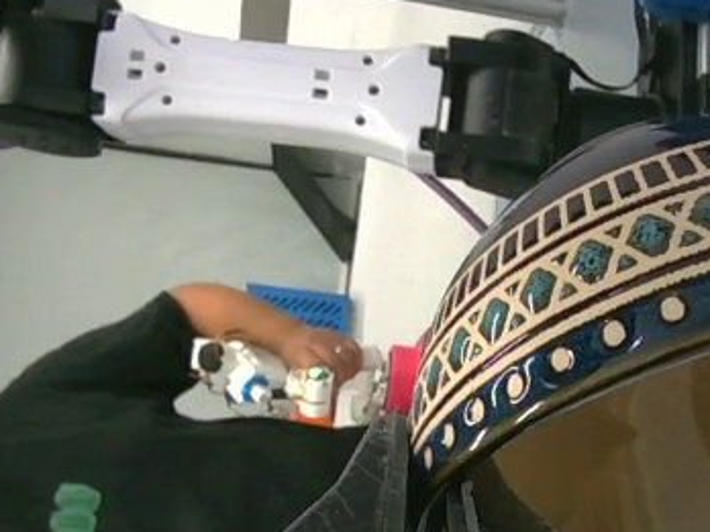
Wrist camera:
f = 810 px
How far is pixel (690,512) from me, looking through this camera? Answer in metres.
It's about 0.177 m away.
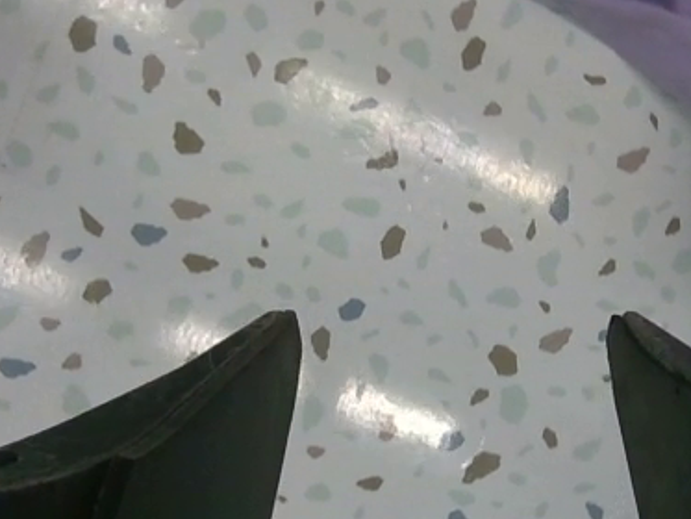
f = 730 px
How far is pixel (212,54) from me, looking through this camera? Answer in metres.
It's about 0.417 m away.
